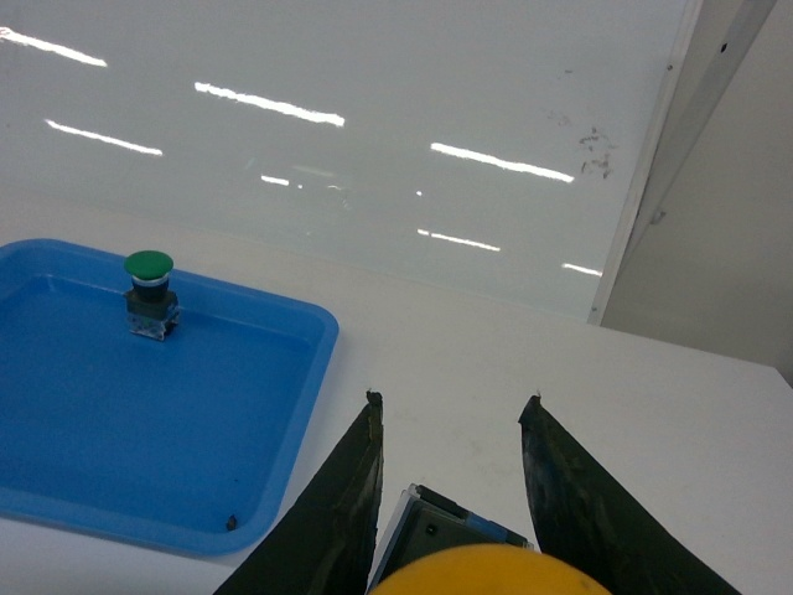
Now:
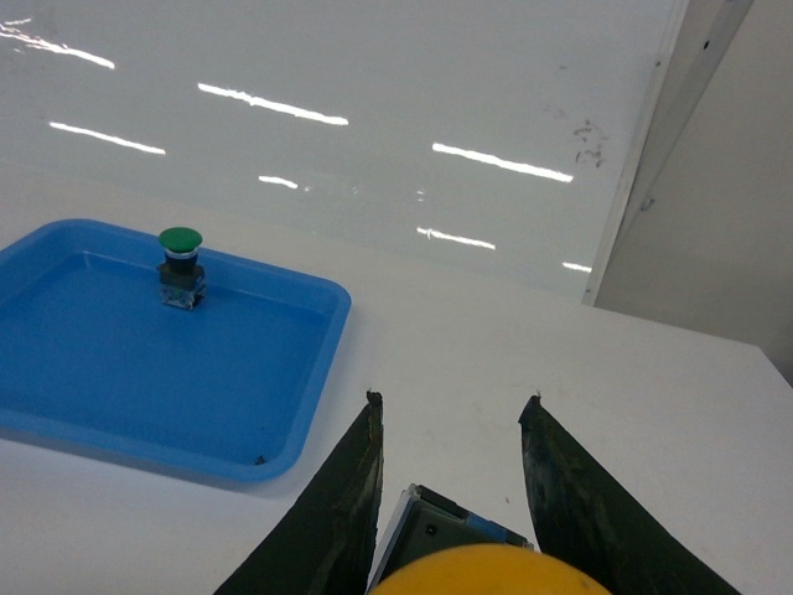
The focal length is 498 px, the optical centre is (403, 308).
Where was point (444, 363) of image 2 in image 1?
[440, 396]
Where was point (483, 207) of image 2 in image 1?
[483, 221]
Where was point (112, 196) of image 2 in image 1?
[84, 210]
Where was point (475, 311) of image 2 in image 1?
[474, 334]
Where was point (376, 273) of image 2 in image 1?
[367, 292]
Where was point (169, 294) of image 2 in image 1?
[138, 323]
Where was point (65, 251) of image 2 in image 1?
[25, 274]
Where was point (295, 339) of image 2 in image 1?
[277, 371]
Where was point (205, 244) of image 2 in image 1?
[179, 267]
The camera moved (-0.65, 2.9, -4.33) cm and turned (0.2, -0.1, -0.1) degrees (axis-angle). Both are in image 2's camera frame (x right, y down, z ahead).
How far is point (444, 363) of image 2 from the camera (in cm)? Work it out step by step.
Match in image 1: (440, 396)
Lens distortion: small
Corrected for the turn = (440, 396) rotated by (-0.2, 0.1, 0.1) degrees = (441, 398)
Parallax in y = 398 - 363 = 35 px
Pixels from centre = 398 - 308 = 90 px
Depth = (focal length * move down - pixels from centre * move ahead) / parallax = (498 * 2.9 - 90 * (-4.33)) / 35 = (1444.2 - (-389.7)) / 35 = 1833.9 / 35 = 52.4 cm
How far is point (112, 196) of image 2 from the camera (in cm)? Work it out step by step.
Match in image 1: (84, 210)
Lens distortion: small
Corrected for the turn = (84, 210) rotated by (-0.2, 0.1, 0.1) degrees = (86, 211)
Parallax in x = 86 - 112 = -26 px
Pixels from centre = 86 - 403 = -317 px
Depth = (focal length * move right - pixels from centre * move ahead) / parallax = (498 * (-0.65) - (-317) * (-4.33)) / (-26) = (-323.7 - 1372.61) / (-26) = -1696.31 / (-26) = 65.2 cm
